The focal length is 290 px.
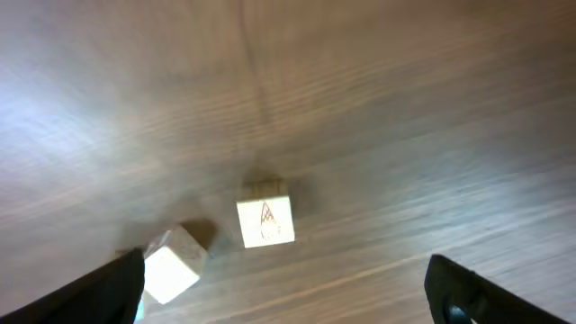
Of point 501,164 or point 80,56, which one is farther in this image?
point 501,164

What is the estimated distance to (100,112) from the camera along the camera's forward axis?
0.579 feet

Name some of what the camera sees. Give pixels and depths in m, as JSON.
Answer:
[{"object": "cream cube", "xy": [174, 261], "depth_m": 0.172}, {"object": "red-lettered cube", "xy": [266, 221], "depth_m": 0.170}]

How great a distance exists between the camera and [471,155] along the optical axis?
7.84 inches

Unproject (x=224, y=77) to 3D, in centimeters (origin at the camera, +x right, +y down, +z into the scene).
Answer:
(-3.7, -5.0, 17.6)

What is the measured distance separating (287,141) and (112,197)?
12.1 cm

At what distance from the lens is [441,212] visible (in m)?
0.209

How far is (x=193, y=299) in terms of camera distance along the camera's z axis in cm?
21.4

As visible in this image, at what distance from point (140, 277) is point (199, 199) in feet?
0.337

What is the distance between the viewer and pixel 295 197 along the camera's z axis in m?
0.198

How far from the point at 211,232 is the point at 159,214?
0.036 meters

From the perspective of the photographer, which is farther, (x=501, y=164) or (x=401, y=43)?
(x=501, y=164)

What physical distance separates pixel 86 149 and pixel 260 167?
0.109 m

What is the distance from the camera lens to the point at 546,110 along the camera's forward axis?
19.5 cm

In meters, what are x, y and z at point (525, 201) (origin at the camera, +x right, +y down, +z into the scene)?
(0.176, 0.029, 0.211)

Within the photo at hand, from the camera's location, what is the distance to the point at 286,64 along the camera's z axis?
0.177 metres

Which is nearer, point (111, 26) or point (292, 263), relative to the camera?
point (111, 26)

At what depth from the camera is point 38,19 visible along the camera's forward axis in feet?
0.531
